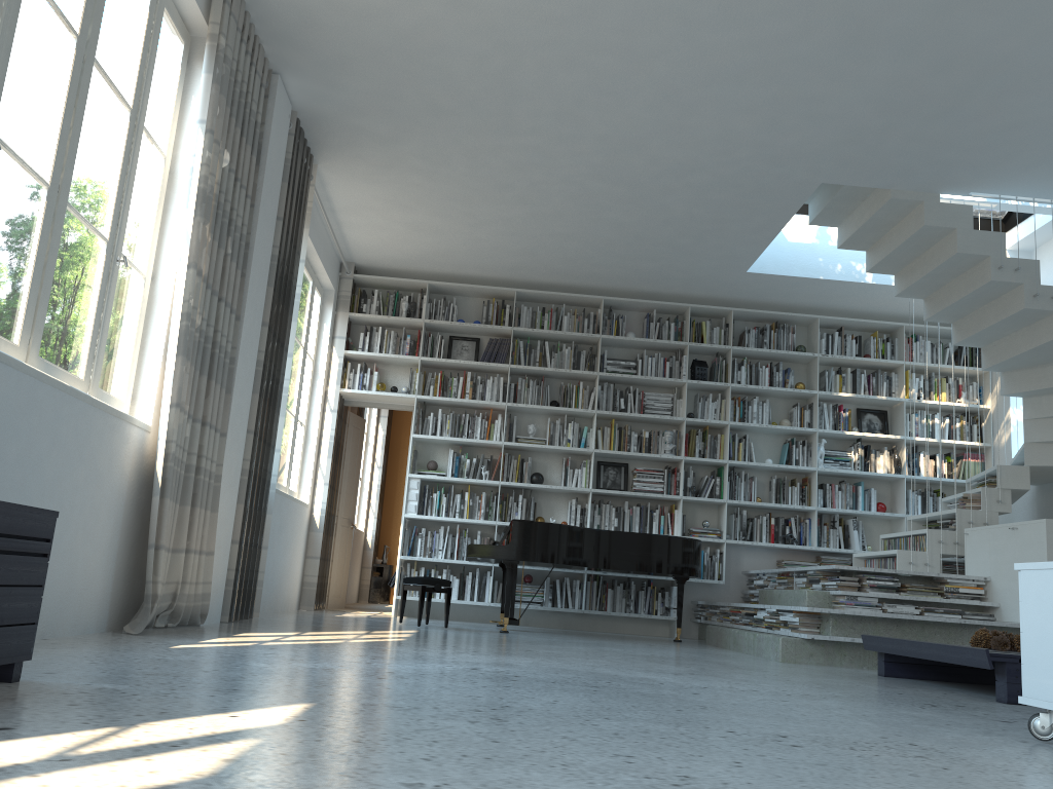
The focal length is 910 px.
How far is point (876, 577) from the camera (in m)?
6.479
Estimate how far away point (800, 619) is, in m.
5.871
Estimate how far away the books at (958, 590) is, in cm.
647.4
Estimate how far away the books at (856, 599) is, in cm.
630.9
